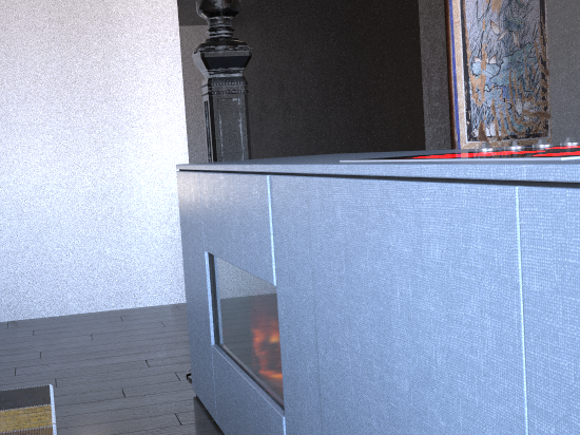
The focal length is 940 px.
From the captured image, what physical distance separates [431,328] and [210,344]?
70.7 inches

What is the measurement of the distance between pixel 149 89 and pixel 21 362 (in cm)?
193

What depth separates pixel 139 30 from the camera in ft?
17.7

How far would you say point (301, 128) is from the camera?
859 centimetres

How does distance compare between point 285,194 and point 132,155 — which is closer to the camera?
point 285,194

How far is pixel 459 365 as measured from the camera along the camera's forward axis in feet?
3.83

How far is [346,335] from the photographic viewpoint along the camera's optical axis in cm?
160

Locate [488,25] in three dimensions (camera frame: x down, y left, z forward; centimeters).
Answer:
(-120, -125, 591)

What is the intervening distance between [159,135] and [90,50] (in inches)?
24.4

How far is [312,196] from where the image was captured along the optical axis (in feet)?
5.67

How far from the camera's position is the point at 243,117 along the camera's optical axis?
360 cm

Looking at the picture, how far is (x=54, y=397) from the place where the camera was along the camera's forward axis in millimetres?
3497

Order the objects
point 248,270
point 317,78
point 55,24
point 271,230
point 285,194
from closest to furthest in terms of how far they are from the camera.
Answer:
point 285,194, point 271,230, point 248,270, point 55,24, point 317,78

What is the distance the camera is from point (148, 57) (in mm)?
5420

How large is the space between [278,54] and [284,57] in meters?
0.19

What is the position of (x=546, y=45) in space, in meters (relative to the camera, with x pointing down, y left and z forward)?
(-1.10, -1.65, 6.03)

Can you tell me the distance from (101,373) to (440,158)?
2.80 m

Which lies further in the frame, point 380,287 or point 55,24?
point 55,24

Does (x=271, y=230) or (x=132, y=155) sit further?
(x=132, y=155)

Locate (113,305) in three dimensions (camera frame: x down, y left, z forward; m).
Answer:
(0.51, 1.03, 5.44)

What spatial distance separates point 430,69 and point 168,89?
1.66m

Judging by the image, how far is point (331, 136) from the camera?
7737 mm

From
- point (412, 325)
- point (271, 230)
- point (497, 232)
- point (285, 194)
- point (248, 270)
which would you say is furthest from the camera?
point (248, 270)
